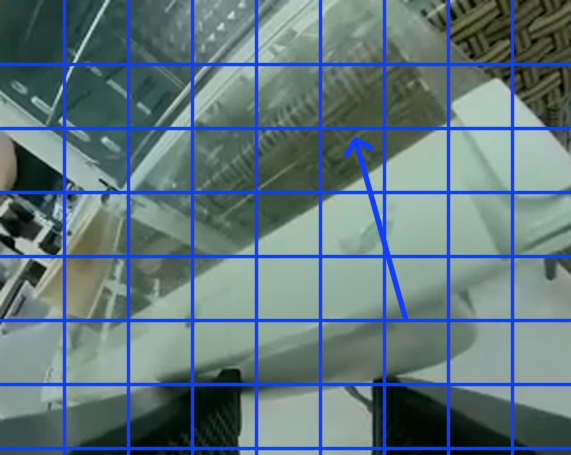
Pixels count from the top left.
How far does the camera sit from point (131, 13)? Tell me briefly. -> About 16.0 in from the camera.
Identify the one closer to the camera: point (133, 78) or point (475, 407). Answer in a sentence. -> Point (475, 407) sits closer.
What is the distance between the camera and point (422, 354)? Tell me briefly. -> Depth: 3.1 in.
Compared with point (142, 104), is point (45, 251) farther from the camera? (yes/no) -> Yes.
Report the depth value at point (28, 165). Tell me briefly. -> Approximately 56.7 in.
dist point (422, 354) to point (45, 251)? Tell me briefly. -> Close to 124.7 in.
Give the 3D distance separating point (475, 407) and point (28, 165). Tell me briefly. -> Roughly 79.4 in.
